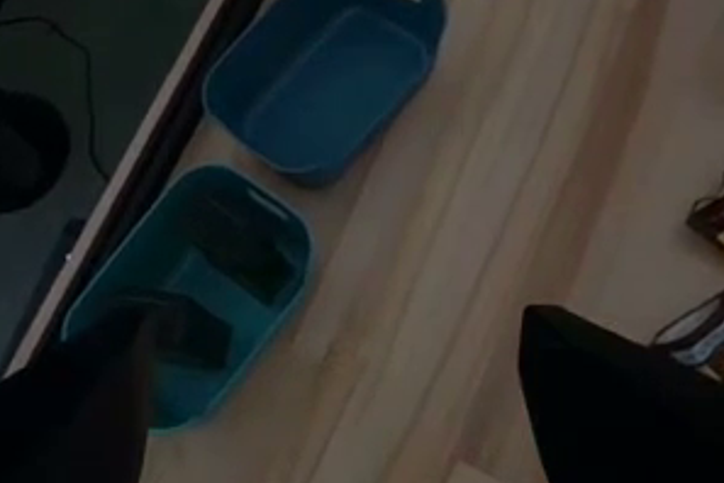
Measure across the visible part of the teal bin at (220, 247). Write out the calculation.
Physical size ≈ 11.0 cm
Opposite edges: (128, 239), (261, 350)
Size in pixels = √((261 − 128)² + (350 − 239)²) = 173 px
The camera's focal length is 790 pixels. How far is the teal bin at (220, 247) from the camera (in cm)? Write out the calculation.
Distance from the camera = focal length × physical size ÷ size in pixels = 790 × 11.0 ÷ 173 = 50.2 cm
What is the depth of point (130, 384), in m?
0.09
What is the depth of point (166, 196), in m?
0.49
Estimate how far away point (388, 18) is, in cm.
55.6
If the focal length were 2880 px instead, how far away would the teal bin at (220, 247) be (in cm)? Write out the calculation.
Distance from the camera = focal length × physical size ÷ size in pixels = 2880 × 11.0 ÷ 173 = 183.1 cm
